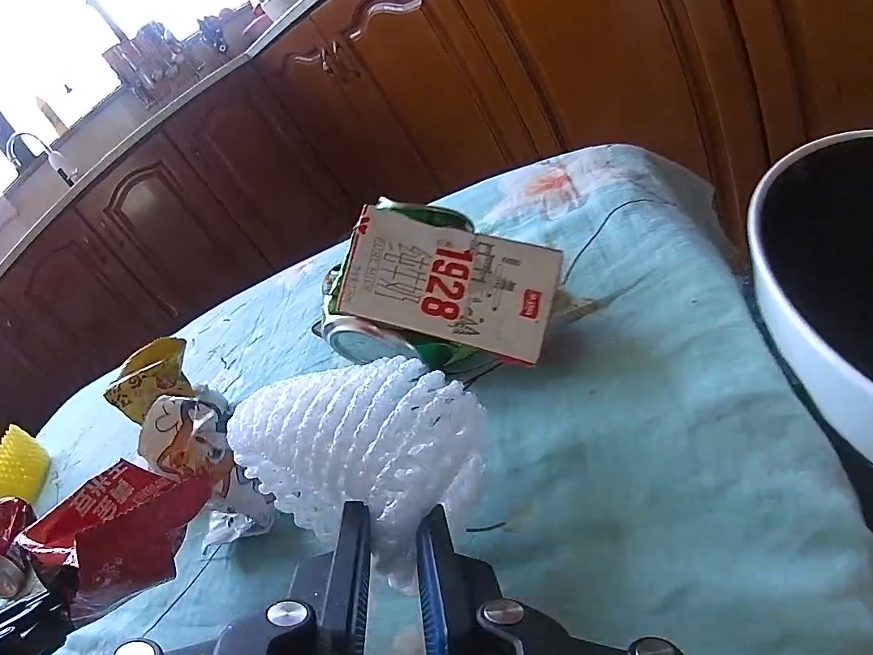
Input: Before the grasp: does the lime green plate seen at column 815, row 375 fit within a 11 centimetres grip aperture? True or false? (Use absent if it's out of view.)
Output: absent
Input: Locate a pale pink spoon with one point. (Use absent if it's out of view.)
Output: absent
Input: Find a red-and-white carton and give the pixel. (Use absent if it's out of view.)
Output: column 450, row 294
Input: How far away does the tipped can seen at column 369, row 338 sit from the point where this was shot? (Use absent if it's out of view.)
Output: 22.3 centimetres.
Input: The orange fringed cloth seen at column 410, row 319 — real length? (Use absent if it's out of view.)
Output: absent
